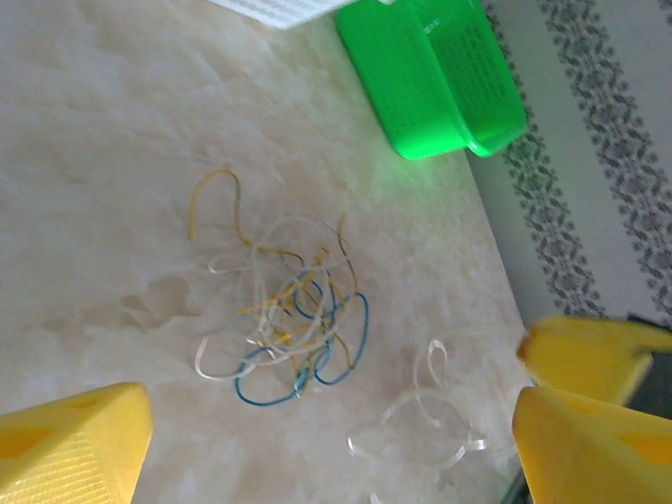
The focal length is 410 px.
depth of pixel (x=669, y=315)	60.4cm.
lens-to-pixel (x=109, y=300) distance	20.8cm.
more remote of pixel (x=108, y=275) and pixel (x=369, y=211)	Pixel (x=369, y=211).
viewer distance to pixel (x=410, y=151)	48.6cm.
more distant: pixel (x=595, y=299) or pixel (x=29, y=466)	Pixel (x=595, y=299).
